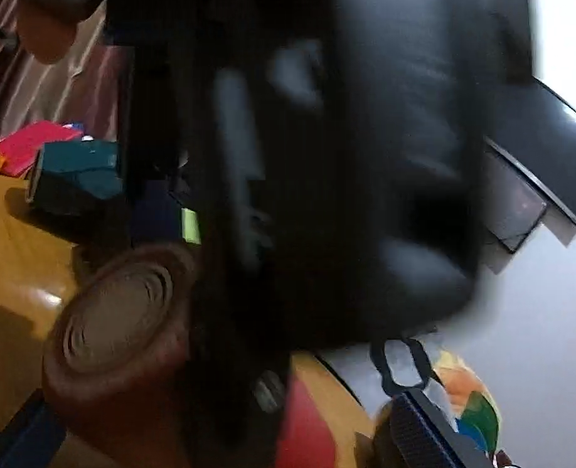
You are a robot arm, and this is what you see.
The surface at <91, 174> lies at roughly 22.8 cm from the camera.
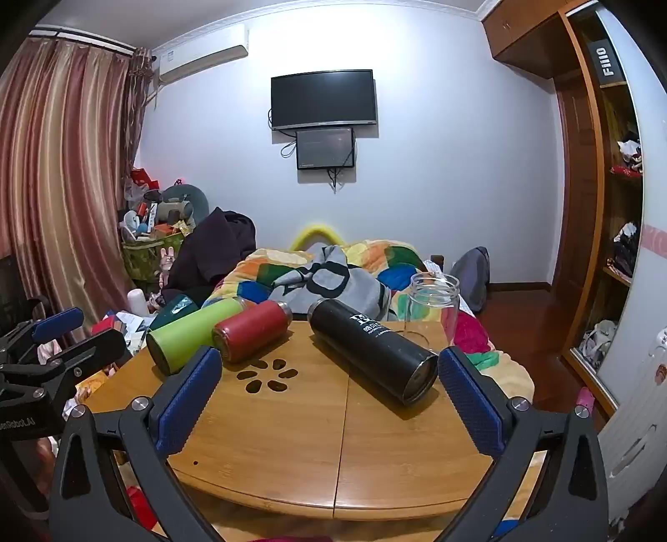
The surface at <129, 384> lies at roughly 26.8 cm from the camera.
